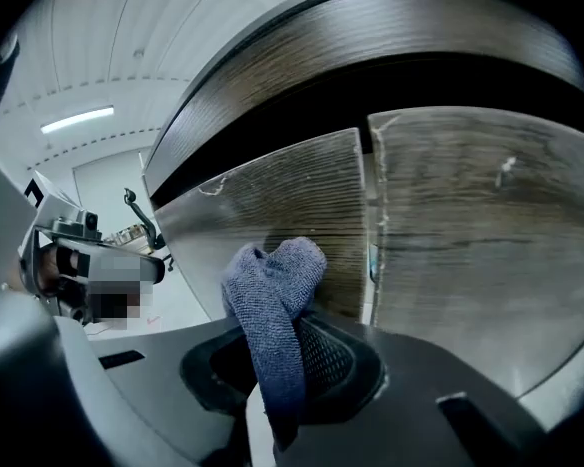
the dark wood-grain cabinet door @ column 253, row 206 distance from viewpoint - 0.113m
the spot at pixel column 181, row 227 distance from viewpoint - 0.195m
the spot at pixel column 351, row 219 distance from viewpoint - 0.082m
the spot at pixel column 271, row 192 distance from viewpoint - 0.100m
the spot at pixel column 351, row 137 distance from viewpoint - 0.066m
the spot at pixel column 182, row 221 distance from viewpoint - 0.187m
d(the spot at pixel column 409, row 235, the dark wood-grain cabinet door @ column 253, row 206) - 0.104m
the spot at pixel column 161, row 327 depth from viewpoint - 0.734m
